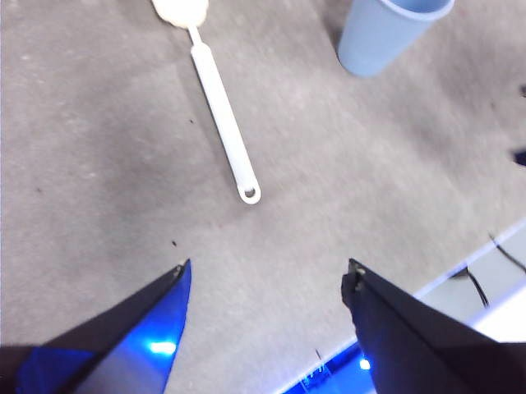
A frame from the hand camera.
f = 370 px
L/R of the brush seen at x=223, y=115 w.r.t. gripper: Left
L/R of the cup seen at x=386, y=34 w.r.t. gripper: Right
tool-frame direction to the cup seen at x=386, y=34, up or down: Up
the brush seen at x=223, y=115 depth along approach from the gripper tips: 261mm
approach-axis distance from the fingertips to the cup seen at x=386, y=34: 246mm
